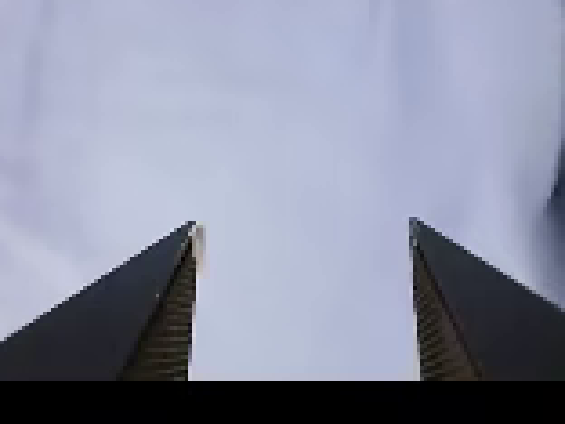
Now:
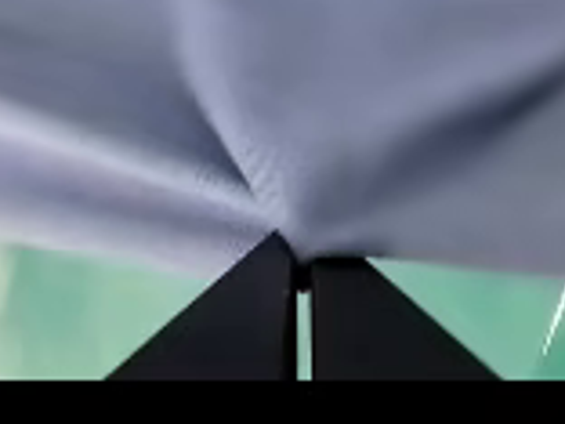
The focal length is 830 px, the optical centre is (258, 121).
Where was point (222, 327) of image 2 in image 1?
on the gripper
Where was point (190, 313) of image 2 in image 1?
on the gripper
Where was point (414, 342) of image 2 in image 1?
on the gripper
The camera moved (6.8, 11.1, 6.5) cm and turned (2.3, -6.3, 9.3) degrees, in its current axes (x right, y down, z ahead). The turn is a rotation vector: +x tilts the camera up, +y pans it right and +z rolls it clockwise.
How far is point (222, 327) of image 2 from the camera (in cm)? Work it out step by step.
Match in image 1: it moves with the camera, so can't triangulate
Depth ~ 11.8 cm
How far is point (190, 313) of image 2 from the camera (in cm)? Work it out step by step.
Match in image 1: it moves with the camera, so can't triangulate
Depth ~ 12.4 cm
